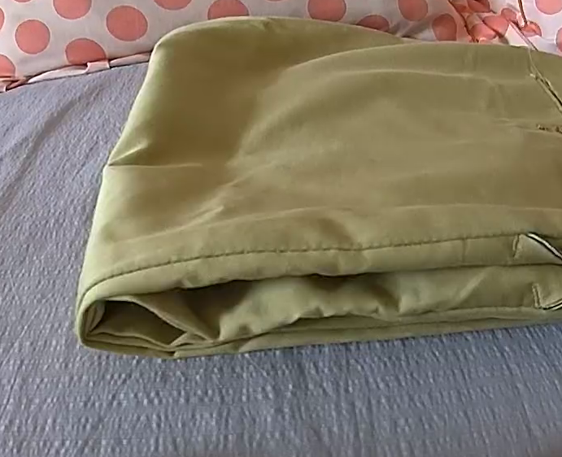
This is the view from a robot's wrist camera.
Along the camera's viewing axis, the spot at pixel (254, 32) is 271 mm out.
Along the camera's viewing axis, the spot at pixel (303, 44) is 282 mm out.
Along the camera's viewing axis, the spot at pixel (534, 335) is 150 mm out.
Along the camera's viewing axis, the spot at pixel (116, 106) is 285 mm out.
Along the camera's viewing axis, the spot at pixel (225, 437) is 119 mm out.
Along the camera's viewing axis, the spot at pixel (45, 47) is 333 mm out.
